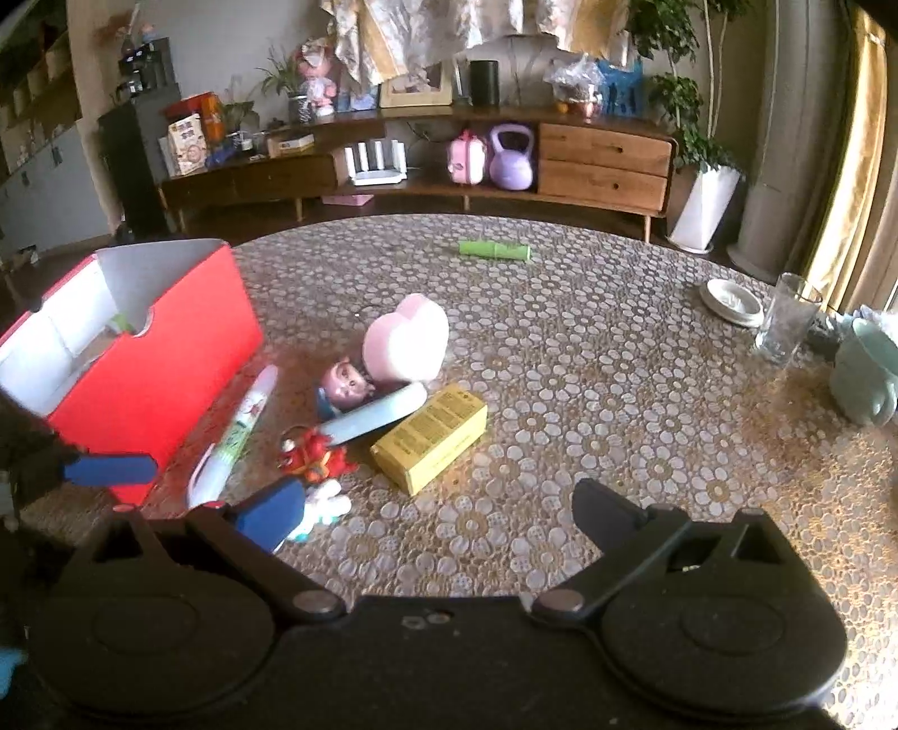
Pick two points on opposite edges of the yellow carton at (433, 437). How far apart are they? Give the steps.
Actual size ≈ 3.8 cm
Opposite edges: (413, 414), (453, 460)
Size in the image = √((453 - 413)² + (460 - 414)²) = 61 px
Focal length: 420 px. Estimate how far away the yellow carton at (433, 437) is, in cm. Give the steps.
Depth = focal length · actual size / size in the image = 420 · 3.8 / 61 = 26.2 cm
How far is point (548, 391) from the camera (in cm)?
31.1
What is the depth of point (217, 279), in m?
0.300
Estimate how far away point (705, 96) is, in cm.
108.4
